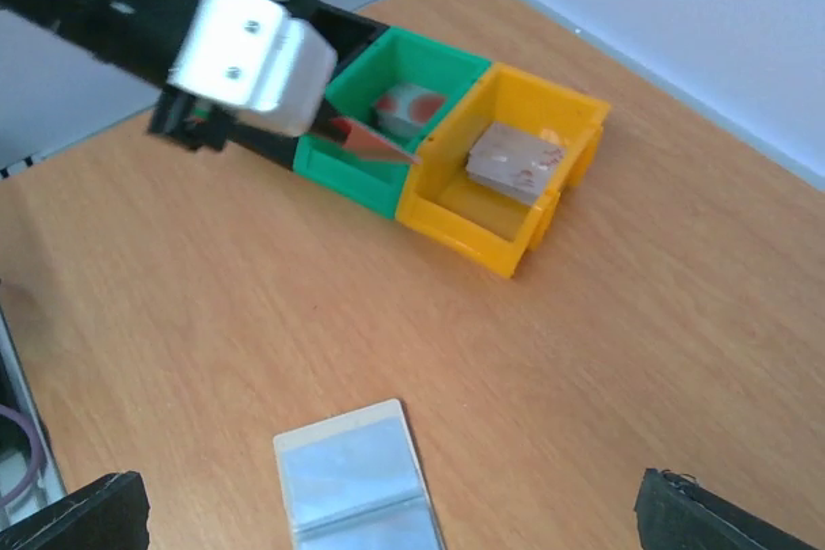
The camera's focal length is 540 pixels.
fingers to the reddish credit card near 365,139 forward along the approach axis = 26.7 centimeters.
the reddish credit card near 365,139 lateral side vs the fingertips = Left.
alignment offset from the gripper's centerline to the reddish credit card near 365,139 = 1.6 centimeters left; 2.5 centimeters up.
